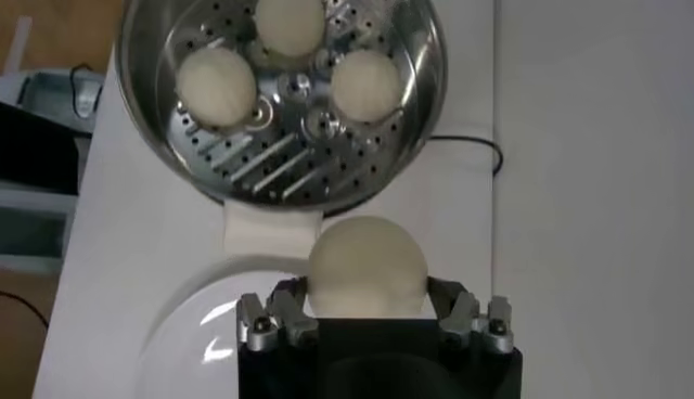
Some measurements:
From where the picture was taken, the steamer seen at (164, 130) is about thirty-six centimetres away.
From where the picture was taken, pixel (386, 329) is about sixteen centimetres away.
From where the picture was taken, pixel (132, 99) is about thirty-one centimetres away.
